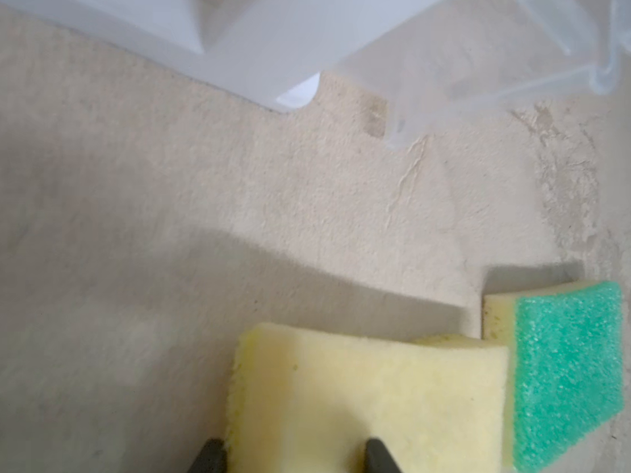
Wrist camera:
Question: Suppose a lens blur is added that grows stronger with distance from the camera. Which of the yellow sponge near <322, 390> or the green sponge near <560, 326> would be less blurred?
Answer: The yellow sponge

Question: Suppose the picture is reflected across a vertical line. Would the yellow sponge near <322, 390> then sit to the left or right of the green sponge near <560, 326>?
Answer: Right

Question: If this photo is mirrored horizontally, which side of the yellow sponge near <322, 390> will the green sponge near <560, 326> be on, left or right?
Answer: Left

